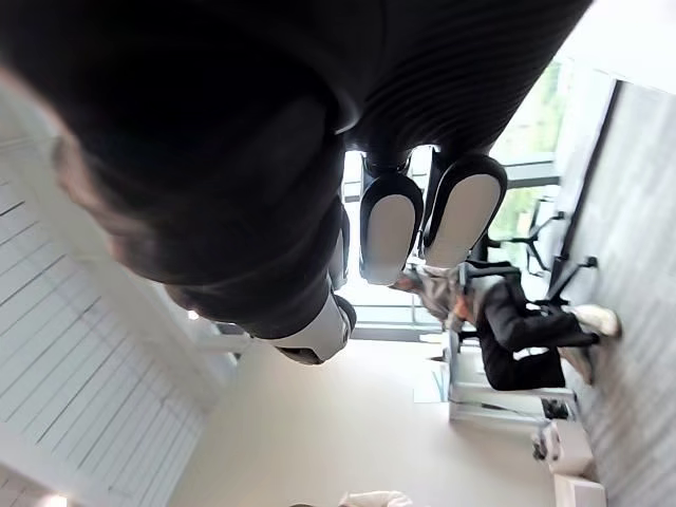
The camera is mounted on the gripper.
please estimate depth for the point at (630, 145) 125.5 cm
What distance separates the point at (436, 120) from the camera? 7.7 cm
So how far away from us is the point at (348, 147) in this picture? 8.7 cm
